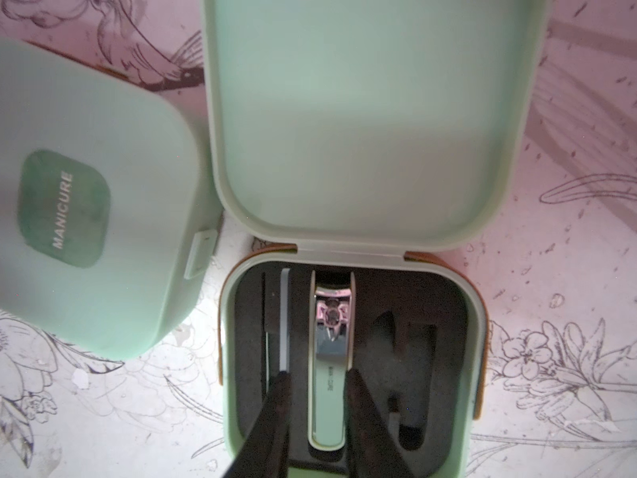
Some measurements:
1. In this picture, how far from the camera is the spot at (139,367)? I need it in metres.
0.149
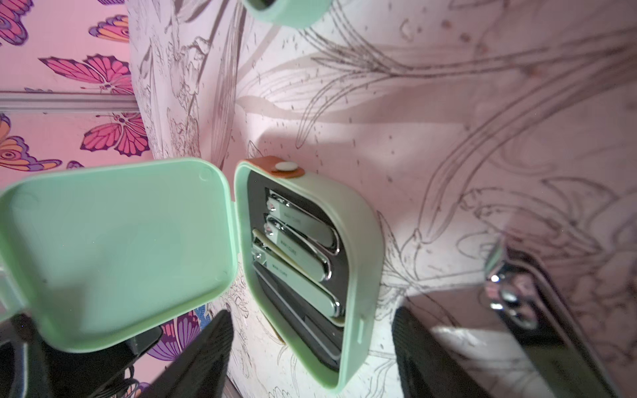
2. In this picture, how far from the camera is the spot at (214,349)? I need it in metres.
0.085
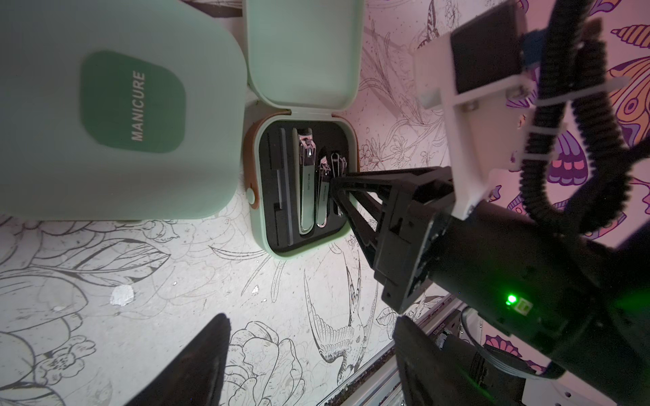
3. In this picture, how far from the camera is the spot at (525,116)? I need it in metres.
0.108
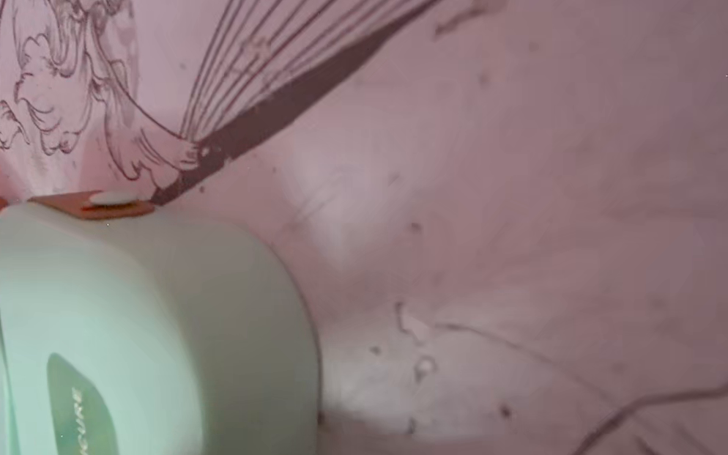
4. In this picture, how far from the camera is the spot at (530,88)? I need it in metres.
0.069
